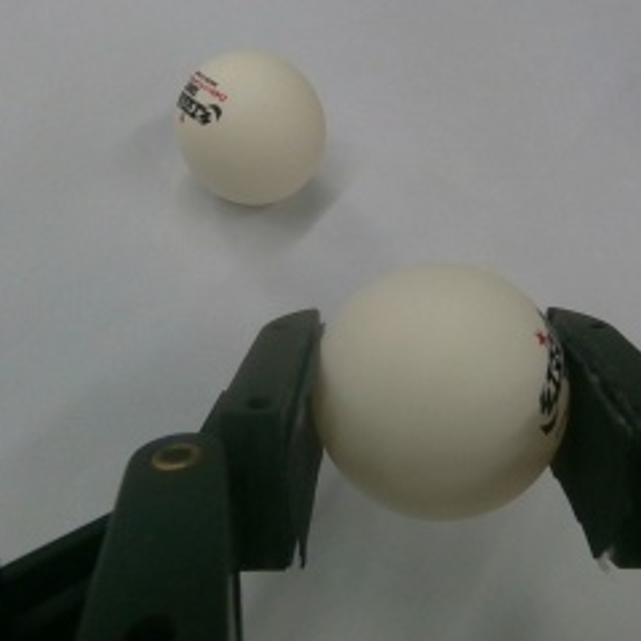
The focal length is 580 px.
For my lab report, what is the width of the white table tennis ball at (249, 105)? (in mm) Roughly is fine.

37

